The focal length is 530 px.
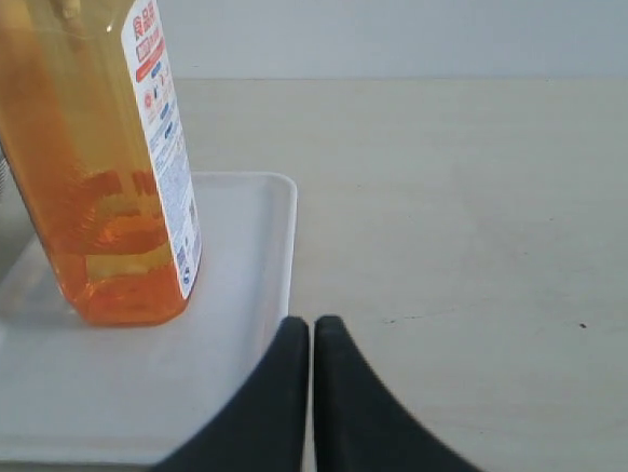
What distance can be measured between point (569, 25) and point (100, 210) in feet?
1.800

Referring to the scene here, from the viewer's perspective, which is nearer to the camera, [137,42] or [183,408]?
[137,42]

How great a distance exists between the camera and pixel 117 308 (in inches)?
12.96

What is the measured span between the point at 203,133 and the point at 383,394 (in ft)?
1.613

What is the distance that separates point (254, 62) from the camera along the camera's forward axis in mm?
645

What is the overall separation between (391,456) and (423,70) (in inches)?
24.58

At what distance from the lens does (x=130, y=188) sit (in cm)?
28.0

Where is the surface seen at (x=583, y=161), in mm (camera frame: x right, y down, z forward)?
(244, -68, 481)

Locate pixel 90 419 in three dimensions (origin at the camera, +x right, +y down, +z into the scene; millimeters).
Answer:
(-118, 96, 290)

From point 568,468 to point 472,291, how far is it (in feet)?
0.396

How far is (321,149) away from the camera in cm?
51.1

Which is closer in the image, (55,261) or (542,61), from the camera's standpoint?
(55,261)

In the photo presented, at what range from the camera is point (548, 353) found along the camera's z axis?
1.032 ft

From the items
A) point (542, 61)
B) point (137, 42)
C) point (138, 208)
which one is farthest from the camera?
point (542, 61)

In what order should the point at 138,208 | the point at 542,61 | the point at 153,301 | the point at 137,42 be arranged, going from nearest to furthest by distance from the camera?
the point at 137,42
the point at 138,208
the point at 153,301
the point at 542,61

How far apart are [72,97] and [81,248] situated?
9.3cm

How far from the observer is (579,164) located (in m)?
0.478

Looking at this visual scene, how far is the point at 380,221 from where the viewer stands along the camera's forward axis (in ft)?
1.368

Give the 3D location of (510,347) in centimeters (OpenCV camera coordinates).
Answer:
(11.6, 6.5, 31.9)

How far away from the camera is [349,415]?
0.258 ft

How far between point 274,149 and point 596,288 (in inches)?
11.78

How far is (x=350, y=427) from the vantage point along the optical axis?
7.5cm

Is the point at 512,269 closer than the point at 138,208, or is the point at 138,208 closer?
the point at 138,208
